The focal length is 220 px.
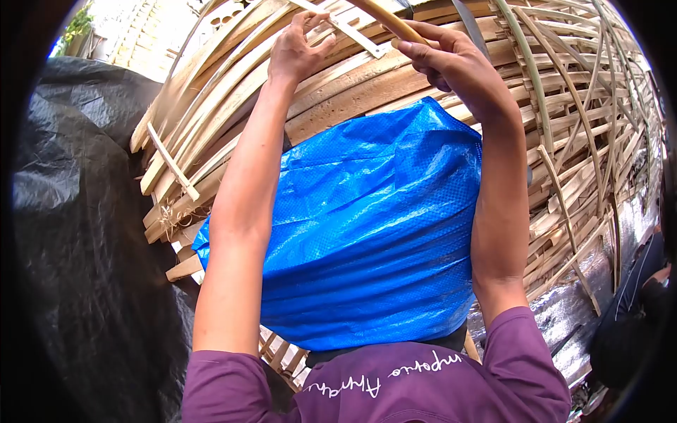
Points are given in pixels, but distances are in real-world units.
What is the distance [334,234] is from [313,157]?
0.14m

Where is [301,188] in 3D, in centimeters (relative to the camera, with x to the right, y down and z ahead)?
(-7.4, -3.1, 34.7)

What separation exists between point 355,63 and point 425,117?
0.14 meters

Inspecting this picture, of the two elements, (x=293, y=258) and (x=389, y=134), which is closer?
(x=293, y=258)

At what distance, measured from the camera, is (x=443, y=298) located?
1.004 ft

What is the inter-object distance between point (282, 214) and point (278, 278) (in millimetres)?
104

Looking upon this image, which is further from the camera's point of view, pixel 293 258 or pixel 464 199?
pixel 293 258

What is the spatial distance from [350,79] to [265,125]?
0.573 feet

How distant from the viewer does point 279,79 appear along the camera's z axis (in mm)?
263

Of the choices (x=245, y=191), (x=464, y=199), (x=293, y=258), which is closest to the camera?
(x=245, y=191)

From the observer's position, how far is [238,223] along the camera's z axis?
0.20 meters

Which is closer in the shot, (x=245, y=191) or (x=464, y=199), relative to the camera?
(x=245, y=191)

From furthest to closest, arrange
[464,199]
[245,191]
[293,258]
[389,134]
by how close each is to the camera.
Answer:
[389,134] > [293,258] > [464,199] > [245,191]

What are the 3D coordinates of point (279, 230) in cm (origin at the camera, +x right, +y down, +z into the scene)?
(-11.1, 3.8, 34.5)

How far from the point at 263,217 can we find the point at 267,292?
0.558 feet

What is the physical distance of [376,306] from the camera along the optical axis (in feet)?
1.07

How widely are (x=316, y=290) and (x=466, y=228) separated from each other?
9.49 inches

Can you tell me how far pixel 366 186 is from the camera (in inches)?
12.22

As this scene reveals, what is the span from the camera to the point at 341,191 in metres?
0.33

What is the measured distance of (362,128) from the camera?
0.32 metres

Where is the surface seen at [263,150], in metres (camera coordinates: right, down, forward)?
(-0.097, -0.068, 0.236)

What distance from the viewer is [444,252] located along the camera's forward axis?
0.27 meters

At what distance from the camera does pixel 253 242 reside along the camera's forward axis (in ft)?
0.71
